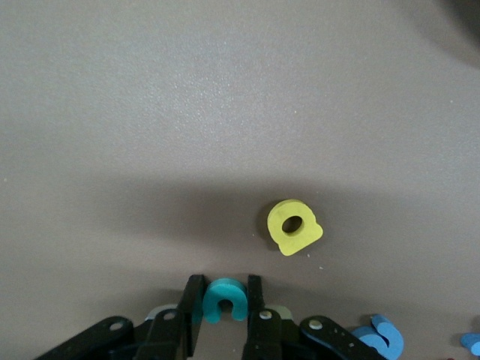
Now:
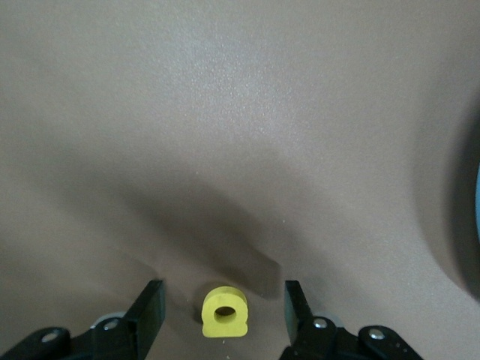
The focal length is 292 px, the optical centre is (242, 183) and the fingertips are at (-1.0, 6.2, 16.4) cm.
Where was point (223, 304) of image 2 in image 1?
[286, 216]
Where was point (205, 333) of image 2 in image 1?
[285, 252]
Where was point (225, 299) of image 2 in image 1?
[285, 211]
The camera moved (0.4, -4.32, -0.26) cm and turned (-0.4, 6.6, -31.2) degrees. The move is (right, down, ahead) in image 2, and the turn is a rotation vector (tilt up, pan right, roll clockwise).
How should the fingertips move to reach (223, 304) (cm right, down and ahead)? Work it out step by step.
Match in image 1: (286, 216)
Lens distortion: small
Without the rotation = (286, 216) rotated by (0.4, -6.6, 31.2) degrees = (231, 223)
Disparity in y = 223 - 304 = -81 px
Pixels from centre = 223 - 183 = 40 px
Depth = (focal length × move down - pixels from centre × move ahead) / disparity = (292 × (-4.32) - 40 × (-0.26)) / (-81) = (-1261.44 - (-10.4)) / (-81) = -1251.04 / (-81) = 15.4 cm
Right of the camera = (x - centre x) × depth / focal length = (223 - 242) × 15.4 / 292 = -1.0 cm
Down from the camera = (y - centre y) × depth / focal length = (304 - 183) × 15.4 / 292 = 6.4 cm
From the fingertips = (right, down, depth) - fingertips = (-1.0, 6.4, 15.4) - (-1.0, 6.2, 16.4) = (0.0, 0.2, -1.0) cm
Between the fingers? yes
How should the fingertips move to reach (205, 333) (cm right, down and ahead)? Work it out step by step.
Match in image 1: (285, 252)
Lens distortion: small
Without the rotation = (285, 252) rotated by (0.4, -6.6, 31.2) degrees = (212, 253)
Disparity in y = 253 - 333 = -80 px
Pixels from centre = 253 - 183 = 70 px
Depth = (focal length × move down - pixels from centre × move ahead) / disparity = (292 × (-4.32) - 70 × (-0.26)) / (-80) = (-1261.44 - (-18.2)) / (-80) = -1243.24 / (-80) = 15.5 cm
Right of the camera = (x - centre x) × depth / focal length = (205 - 242) × 15.5 / 292 = -2.0 cm
Down from the camera = (y - centre y) × depth / focal length = (333 - 183) × 15.5 / 292 = 8.0 cm
From the fingertips = (right, down, depth) - fingertips = (-2.0, 8.0, 15.5) - (-1.0, 6.2, 16.4) = (-1.0, 1.8, -0.9) cm
Between the fingers? maybe
